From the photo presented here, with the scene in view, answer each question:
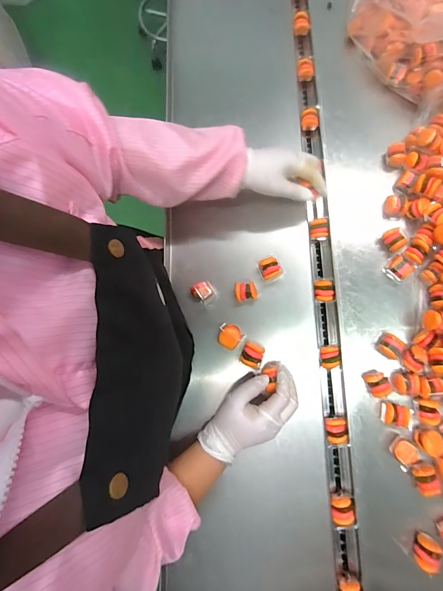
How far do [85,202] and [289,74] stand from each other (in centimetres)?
153.0

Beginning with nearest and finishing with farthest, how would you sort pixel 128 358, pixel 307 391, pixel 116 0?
1. pixel 128 358
2. pixel 307 391
3. pixel 116 0

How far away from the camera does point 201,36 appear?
4.249 feet

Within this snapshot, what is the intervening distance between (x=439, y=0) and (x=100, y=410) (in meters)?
0.71

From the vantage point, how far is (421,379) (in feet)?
1.44

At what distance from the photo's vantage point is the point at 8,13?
149.1cm

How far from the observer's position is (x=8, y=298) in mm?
213

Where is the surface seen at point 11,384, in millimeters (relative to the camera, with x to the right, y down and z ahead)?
(-115, 47, 196)

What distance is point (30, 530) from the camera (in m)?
0.21

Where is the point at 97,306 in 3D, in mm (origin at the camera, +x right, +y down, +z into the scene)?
(-90, 6, 248)

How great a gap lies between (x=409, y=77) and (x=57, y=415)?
2.135ft

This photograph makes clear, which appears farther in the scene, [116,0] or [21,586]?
[116,0]

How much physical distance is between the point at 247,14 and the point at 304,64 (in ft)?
3.17

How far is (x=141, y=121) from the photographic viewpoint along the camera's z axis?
15.56 inches

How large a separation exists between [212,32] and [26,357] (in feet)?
5.18

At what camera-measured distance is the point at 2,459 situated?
19.0 centimetres

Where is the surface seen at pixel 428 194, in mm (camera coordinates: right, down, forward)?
(312, -153, 437)

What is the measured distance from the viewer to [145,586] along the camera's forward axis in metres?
0.37

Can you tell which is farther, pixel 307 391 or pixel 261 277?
pixel 307 391

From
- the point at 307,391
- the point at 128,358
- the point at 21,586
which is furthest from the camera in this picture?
the point at 307,391

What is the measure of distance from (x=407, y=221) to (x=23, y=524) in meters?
0.56

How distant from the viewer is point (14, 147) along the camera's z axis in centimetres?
19.8
